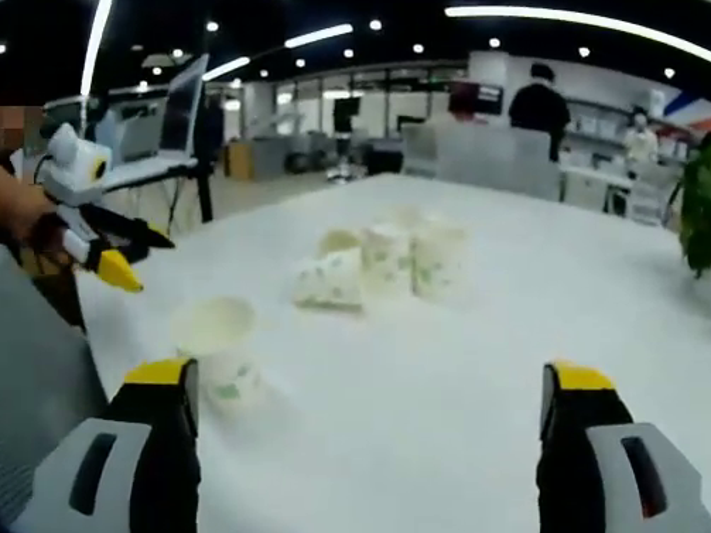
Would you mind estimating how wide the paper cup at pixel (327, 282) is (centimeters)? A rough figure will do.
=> about 8 cm
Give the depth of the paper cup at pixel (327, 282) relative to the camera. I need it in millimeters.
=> about 331 mm
